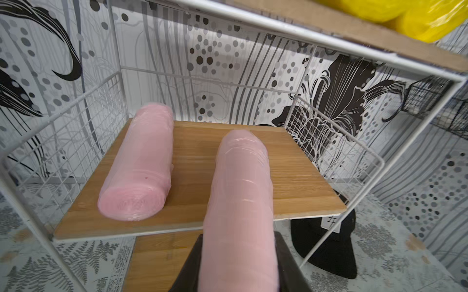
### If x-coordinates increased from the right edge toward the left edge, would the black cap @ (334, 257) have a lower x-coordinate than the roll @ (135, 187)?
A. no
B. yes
B

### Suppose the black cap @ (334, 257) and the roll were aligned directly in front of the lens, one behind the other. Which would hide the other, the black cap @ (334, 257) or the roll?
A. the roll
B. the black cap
A

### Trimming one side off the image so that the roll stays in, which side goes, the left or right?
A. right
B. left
A

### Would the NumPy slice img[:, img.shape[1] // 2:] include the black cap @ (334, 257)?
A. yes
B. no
A

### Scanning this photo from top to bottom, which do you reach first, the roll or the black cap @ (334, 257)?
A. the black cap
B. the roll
B

